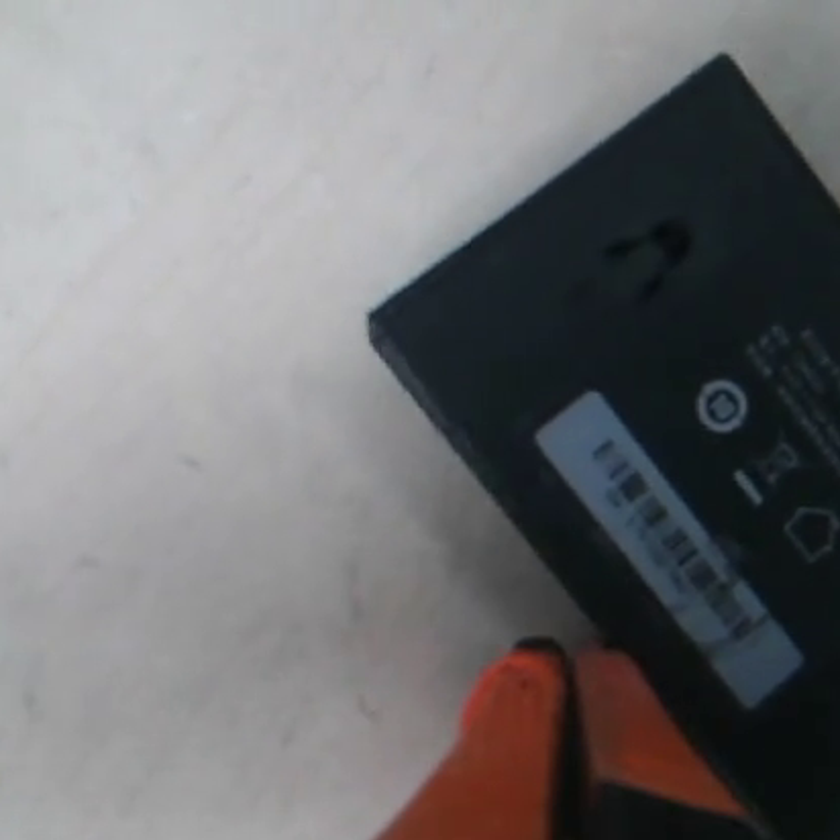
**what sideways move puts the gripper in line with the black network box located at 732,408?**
1.7 cm right

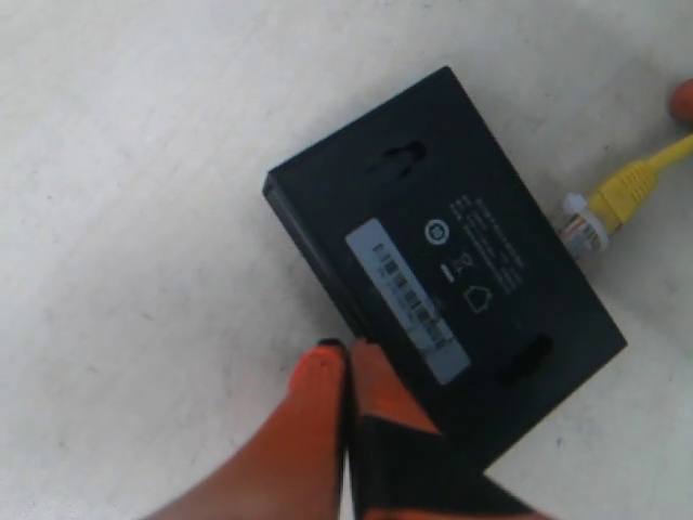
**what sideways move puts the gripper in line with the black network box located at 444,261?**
2.0 cm right

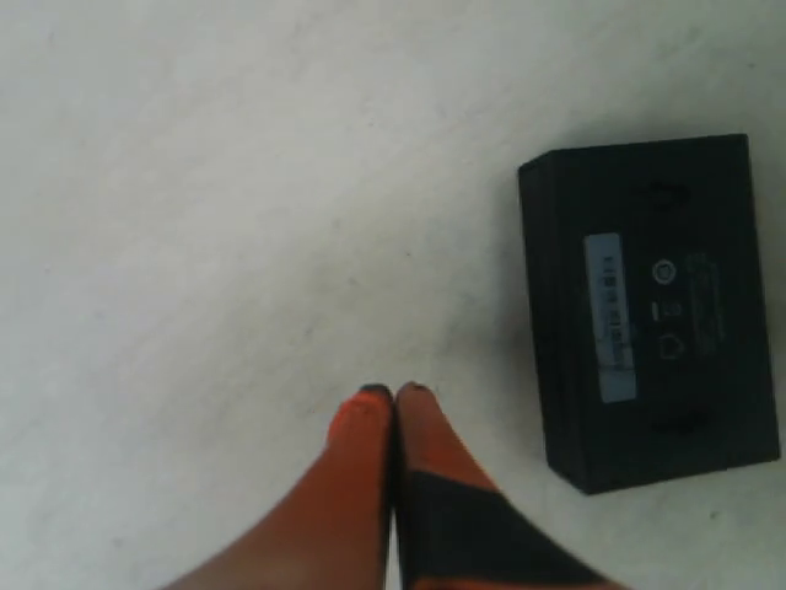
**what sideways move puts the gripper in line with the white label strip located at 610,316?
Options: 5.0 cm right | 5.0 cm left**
5.0 cm right

